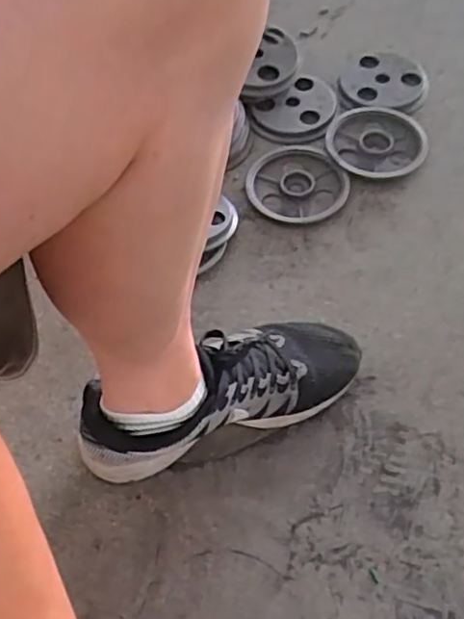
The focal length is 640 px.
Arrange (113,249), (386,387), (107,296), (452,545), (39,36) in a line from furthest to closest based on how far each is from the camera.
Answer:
(386,387) → (452,545) → (107,296) → (113,249) → (39,36)

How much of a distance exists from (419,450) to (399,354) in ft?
0.36

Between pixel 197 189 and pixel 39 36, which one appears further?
pixel 197 189

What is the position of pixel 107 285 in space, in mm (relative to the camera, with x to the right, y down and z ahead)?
(-66, -12, 343)

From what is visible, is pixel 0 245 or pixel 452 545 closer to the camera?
pixel 0 245

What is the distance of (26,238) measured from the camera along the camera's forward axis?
283 millimetres

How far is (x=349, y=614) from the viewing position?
0.55m

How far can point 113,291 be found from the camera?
35.0 cm

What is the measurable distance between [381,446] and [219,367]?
7.79 inches

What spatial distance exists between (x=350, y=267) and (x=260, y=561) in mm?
357

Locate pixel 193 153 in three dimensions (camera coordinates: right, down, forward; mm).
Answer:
(-18, -69, 302)

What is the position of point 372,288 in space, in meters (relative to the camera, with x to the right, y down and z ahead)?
(0.158, -0.022, 0.754)

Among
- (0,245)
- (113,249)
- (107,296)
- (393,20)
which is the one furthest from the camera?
(393,20)

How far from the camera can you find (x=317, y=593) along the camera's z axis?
0.56m

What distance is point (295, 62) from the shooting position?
0.93m

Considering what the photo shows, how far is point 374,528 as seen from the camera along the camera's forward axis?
0.60 m

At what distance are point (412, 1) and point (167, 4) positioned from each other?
0.92 metres

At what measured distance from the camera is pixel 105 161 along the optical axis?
10.93 inches

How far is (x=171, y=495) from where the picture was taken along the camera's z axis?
0.62 meters

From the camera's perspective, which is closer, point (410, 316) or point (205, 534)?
point (205, 534)

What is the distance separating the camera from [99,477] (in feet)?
2.04

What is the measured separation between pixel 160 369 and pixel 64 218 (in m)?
0.24

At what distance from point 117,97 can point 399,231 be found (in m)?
0.59
